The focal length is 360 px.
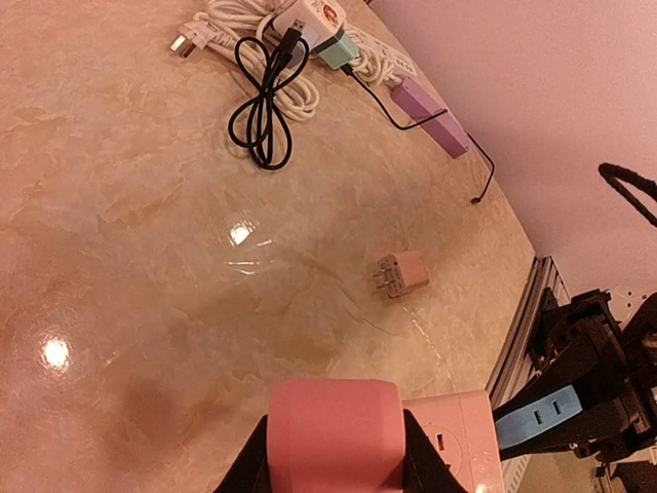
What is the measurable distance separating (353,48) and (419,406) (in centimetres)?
40.7

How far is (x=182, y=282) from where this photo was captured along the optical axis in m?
0.250

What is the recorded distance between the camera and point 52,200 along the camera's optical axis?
0.206 m

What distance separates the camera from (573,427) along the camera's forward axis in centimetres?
14.3

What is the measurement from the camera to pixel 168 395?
21.5 cm

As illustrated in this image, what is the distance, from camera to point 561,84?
0.554 m

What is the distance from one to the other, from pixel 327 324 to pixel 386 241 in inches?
5.09

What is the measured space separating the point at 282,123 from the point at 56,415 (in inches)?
12.22

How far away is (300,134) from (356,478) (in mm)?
354

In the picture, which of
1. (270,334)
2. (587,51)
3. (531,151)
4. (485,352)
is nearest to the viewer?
(270,334)

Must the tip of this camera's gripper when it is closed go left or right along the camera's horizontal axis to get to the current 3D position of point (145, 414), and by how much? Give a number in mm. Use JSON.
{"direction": "left", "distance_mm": 123}

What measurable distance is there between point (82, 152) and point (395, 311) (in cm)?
32.6

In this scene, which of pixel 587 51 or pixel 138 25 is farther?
pixel 587 51

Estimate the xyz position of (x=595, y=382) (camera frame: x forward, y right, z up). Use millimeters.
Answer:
(155, 149, -76)

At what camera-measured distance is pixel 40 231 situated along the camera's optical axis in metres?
0.195

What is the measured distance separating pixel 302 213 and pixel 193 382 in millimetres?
182

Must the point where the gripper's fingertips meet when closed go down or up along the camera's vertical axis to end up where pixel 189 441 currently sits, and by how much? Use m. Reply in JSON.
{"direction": "down", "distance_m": 0.082}

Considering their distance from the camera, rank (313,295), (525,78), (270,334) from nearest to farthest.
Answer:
(270,334), (313,295), (525,78)

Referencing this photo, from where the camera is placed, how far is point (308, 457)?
0.238ft

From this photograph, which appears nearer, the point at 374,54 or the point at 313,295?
the point at 313,295

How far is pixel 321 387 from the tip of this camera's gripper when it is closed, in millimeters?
18

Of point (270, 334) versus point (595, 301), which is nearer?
point (595, 301)

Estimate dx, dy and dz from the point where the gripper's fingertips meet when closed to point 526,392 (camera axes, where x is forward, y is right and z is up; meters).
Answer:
(0.069, 0.103, -0.027)

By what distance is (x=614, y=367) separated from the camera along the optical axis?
0.490 ft

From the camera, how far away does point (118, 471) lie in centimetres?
17.4

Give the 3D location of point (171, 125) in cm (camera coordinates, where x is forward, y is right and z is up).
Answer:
(28.7, -13.9, 10.6)

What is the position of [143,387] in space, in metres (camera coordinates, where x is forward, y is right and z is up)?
(0.207, -0.124, -0.093)
